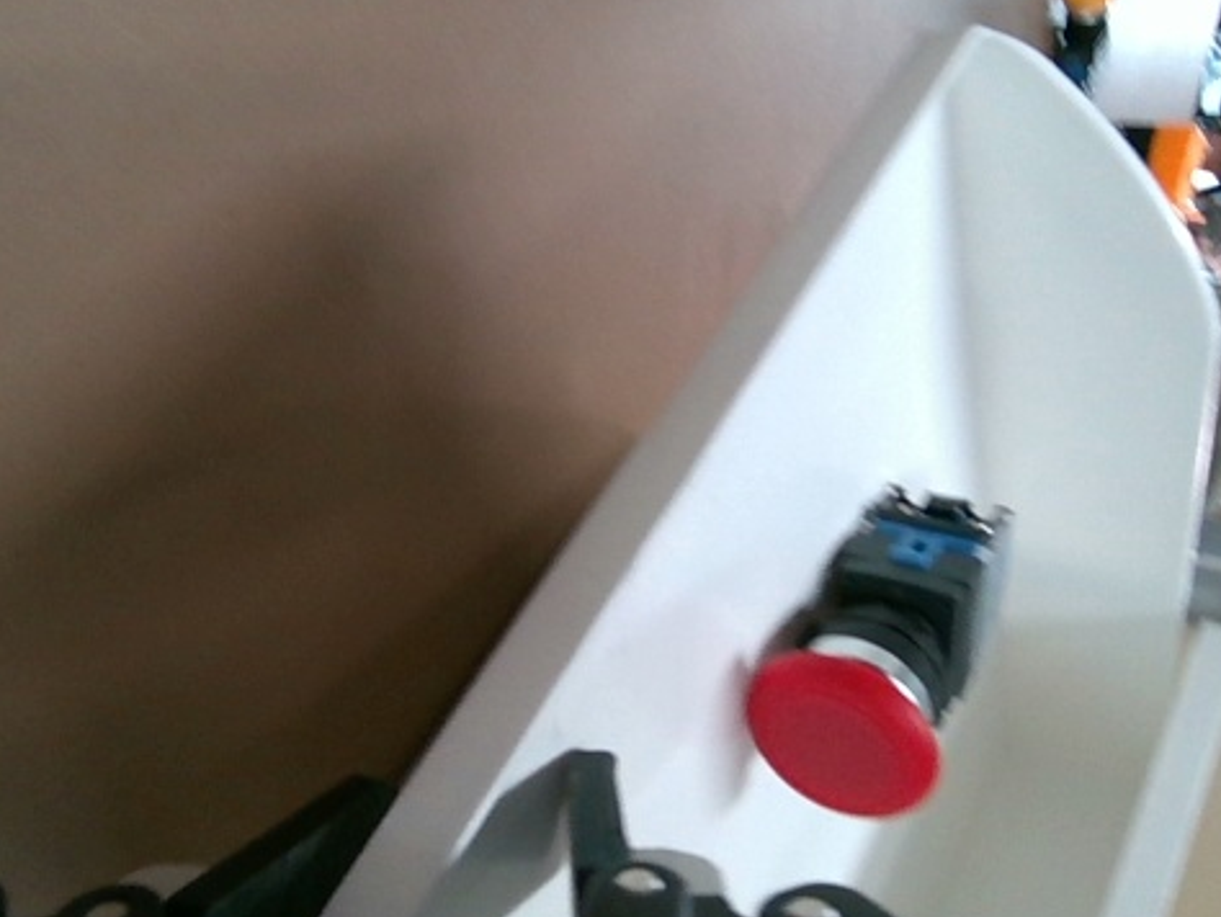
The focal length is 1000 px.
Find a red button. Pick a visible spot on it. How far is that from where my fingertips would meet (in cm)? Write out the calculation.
Where the fingertips would meet: at (473, 805), depth: about 16.4 cm
Red button: at (841, 732), depth: about 19.5 cm
Forward = object depth - fingertip depth = 19.5 - 16.4 = 3.1 cm
Right of the fingertips: about 7.0 cm
Down from the fingertips: about -0.3 cm
Distance = sqrt(forward^2 + right^2 + down^2) = sqrt(3.1^2 + 7.0^2 + (-0.3)^2) = 7.7 cm
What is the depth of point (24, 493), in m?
0.228
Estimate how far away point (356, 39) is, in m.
0.266
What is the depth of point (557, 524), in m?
0.395
